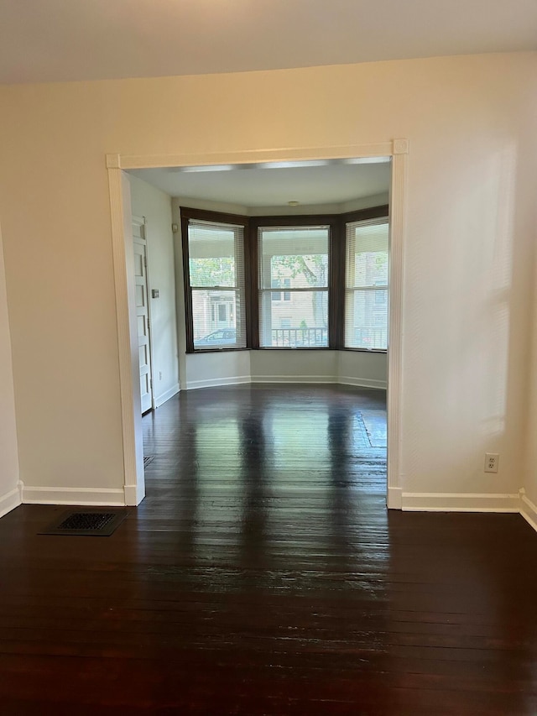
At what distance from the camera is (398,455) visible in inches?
113

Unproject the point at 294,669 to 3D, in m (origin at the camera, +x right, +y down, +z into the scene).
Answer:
(0.10, 1.13, 1.66)

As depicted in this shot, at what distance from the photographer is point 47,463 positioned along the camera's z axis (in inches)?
121

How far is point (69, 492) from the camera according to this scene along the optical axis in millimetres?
3072

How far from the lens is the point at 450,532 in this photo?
8.61ft

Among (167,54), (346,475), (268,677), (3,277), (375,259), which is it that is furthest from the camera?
(375,259)

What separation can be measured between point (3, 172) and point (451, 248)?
2.78 m

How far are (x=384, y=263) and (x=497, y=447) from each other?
4120 millimetres

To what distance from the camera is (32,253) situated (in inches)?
114

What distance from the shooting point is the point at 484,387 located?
277 cm

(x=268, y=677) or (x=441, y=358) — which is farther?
(x=441, y=358)

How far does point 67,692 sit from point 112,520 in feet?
4.25

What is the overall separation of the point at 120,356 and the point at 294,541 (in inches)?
61.0

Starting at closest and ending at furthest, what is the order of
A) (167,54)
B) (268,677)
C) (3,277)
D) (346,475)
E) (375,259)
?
(268,677), (167,54), (3,277), (346,475), (375,259)

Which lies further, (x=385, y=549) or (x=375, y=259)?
(x=375, y=259)

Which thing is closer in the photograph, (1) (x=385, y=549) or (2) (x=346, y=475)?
(1) (x=385, y=549)

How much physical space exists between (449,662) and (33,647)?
1598 mm

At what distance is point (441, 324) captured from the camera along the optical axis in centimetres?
275

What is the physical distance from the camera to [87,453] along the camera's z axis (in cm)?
304

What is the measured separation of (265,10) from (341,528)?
270 centimetres

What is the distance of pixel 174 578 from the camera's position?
2229mm

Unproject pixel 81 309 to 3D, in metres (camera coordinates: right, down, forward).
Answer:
(-1.19, -0.31, 2.92)

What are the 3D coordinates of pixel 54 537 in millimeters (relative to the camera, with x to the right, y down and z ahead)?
(-1247, 1049, 2668)
